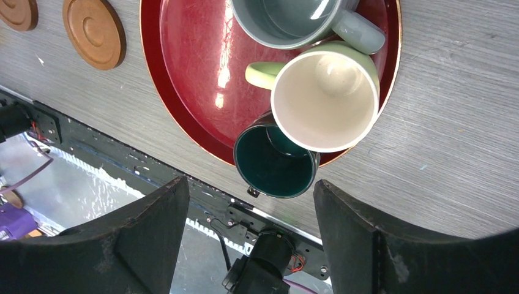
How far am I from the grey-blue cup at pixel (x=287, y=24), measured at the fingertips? About 7.7in.
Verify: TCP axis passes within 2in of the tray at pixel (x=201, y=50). No.
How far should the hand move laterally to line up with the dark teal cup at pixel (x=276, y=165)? 1.1in to the right.
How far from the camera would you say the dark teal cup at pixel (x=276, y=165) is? About 13.1in.
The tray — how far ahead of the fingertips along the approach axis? About 9.2in.
